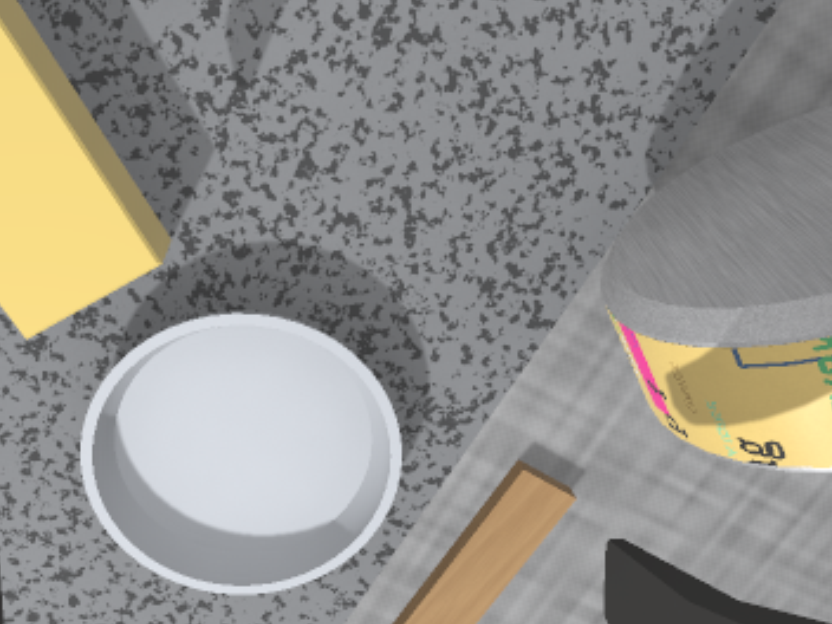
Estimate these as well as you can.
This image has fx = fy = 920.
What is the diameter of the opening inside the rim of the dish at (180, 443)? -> roughly 0.069 metres
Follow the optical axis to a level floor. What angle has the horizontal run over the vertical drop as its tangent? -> roughly 22°
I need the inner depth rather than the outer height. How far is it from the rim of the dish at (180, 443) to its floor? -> roughly 0.009 metres
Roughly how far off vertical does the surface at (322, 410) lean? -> roughly 90°
